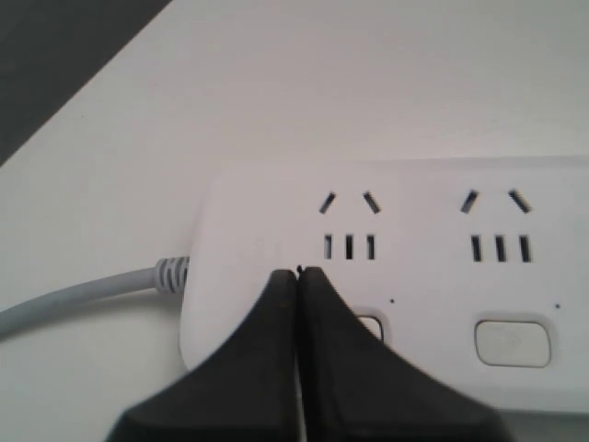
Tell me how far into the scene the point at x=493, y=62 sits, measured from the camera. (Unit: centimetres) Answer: It's 18.9 centimetres away.
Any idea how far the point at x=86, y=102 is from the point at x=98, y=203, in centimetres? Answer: Roughly 5.8 centimetres.
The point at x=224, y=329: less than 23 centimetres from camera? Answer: Yes.
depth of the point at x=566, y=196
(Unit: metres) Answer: It's roughly 0.128 metres from the lens.
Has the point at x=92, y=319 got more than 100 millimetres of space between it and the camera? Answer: Yes.
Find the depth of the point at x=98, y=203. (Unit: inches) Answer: It's roughly 7.7 inches from the lens.
